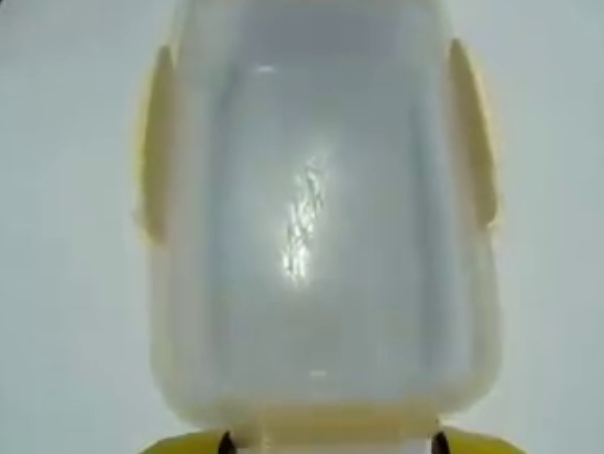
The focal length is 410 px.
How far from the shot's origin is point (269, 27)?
213mm

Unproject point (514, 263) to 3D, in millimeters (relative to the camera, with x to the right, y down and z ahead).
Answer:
(107, 17, 184)

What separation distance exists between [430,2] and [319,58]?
0.294 ft

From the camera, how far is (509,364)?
0.566 ft

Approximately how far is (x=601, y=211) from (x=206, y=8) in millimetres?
264

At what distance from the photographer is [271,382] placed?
0.524ft

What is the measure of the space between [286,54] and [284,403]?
0.175 m

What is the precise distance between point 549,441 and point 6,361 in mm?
304

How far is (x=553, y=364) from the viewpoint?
0.171 m

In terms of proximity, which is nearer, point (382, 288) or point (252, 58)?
point (382, 288)

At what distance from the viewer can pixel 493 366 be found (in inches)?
6.80

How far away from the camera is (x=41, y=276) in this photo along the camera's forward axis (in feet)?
0.618

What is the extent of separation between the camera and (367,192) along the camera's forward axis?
192 mm

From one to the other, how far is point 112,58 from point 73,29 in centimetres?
5.4

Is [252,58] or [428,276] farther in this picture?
[252,58]

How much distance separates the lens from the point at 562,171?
0.639ft

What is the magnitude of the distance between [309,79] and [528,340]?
0.176m

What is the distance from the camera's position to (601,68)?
21.3cm

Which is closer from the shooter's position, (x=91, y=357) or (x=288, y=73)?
(x=91, y=357)

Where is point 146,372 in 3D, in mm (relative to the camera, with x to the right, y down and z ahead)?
(-76, 69, 177)

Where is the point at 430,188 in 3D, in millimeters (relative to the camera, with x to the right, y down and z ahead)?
(63, -19, 191)
